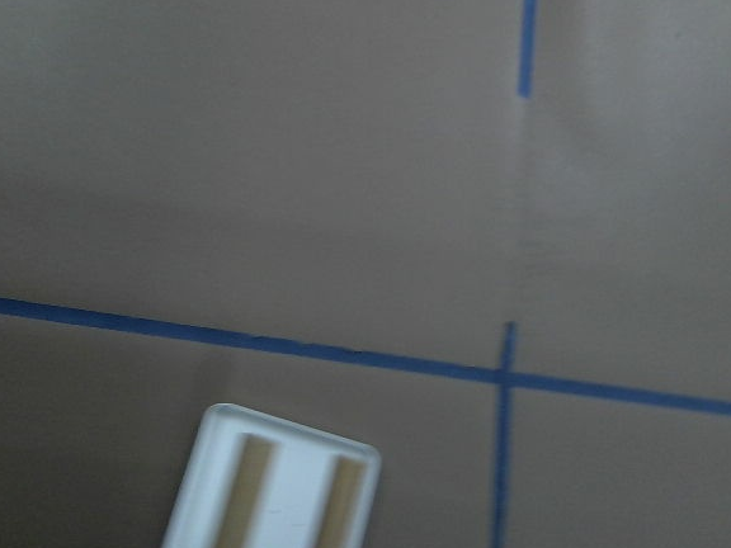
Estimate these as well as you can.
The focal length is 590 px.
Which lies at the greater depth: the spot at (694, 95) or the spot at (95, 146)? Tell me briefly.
Looks like the spot at (694, 95).
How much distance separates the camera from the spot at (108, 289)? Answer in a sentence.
Its depth is about 36.5 cm.
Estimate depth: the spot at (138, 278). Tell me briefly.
About 36.9 cm from the camera.
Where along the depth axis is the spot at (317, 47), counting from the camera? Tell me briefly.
Roughly 41.8 cm from the viewpoint.
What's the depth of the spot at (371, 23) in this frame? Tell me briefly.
About 42.8 cm from the camera.
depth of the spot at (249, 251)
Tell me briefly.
Looks like 38.3 cm.
